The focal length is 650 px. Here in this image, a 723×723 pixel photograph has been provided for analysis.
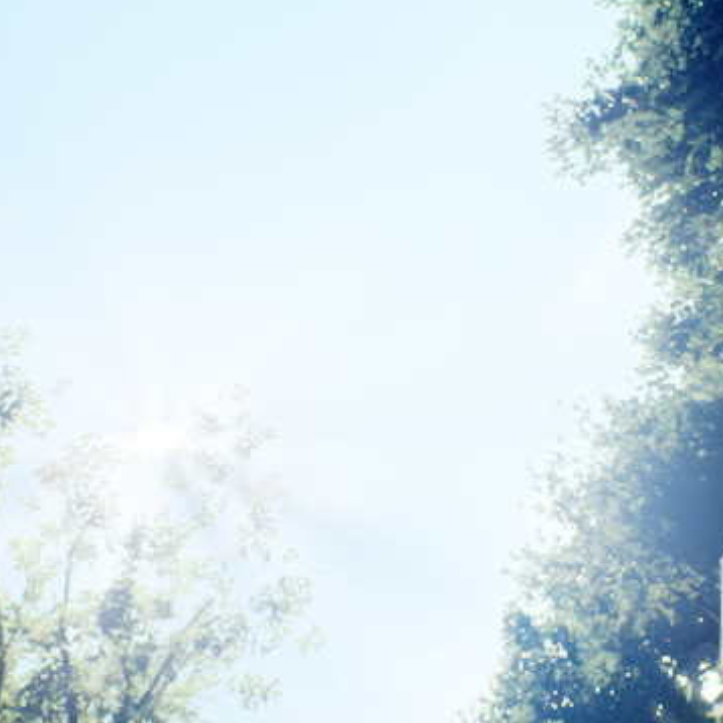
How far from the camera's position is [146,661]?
55.2 ft

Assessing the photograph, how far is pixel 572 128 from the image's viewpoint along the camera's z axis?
40.7m

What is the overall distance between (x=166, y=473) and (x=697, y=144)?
33.5 metres

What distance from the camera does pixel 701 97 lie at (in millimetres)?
35743

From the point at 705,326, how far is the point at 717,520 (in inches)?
945

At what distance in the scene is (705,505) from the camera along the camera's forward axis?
38.8 m

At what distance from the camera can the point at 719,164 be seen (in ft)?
115

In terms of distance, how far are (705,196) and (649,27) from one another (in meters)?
11.1

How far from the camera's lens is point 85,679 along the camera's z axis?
16450mm

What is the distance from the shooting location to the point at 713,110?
3863cm

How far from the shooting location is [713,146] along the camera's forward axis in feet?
114

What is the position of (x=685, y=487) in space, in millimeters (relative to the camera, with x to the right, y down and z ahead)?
(20396, 7980, 39632)

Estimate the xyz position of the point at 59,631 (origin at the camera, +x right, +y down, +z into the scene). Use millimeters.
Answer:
(-8381, 7560, 18031)

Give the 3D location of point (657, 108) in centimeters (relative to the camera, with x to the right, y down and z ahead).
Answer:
(1704, -1444, 3708)

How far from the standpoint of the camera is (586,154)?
146ft
